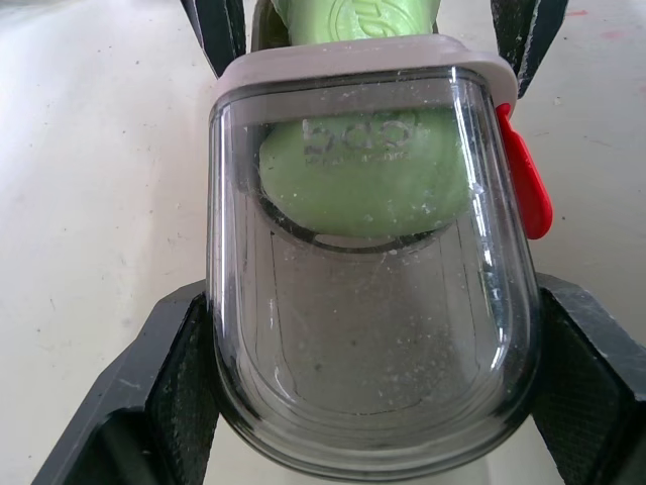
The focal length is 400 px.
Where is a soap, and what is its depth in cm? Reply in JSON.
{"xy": [363, 172], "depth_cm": 7.6}
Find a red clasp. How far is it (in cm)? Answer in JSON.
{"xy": [525, 187], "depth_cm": 9.2}
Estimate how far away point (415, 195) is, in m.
0.075
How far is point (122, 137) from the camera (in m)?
0.178
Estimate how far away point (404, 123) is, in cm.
7.7
